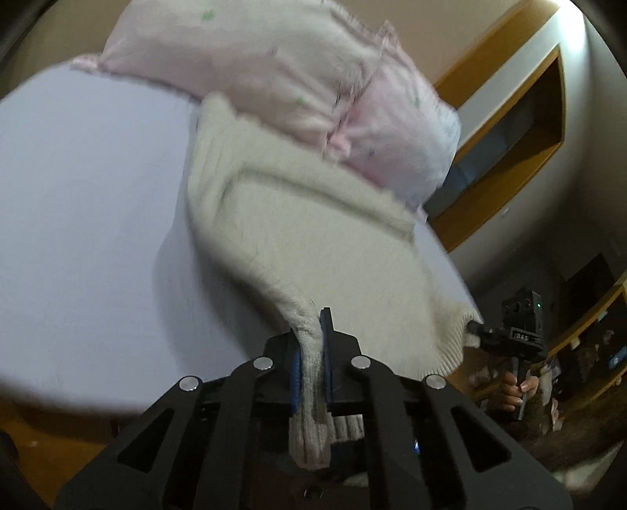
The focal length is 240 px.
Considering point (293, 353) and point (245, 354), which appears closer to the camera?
point (293, 353)

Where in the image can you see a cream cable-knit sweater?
(314, 235)

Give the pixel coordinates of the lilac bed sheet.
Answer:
[86,220]

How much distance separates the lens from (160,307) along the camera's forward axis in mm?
134

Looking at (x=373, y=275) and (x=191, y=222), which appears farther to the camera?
(x=373, y=275)

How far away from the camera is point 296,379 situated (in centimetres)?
7.6

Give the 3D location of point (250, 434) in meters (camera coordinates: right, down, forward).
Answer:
(-0.017, 0.046, 0.049)

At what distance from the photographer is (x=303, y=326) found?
0.319 feet

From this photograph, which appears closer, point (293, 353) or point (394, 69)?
point (293, 353)

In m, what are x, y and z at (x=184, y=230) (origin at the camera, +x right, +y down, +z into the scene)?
(-0.112, -0.023, 0.184)

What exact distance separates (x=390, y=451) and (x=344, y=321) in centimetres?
19.3

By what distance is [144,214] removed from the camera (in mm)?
162

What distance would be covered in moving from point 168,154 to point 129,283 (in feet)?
0.553

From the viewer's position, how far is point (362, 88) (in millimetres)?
491

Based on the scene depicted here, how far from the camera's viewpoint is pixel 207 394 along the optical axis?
2.54 inches

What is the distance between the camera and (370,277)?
31.1cm

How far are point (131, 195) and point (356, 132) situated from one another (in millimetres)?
515

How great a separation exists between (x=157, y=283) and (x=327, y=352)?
0.423 ft

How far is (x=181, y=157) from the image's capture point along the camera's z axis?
0.757 ft
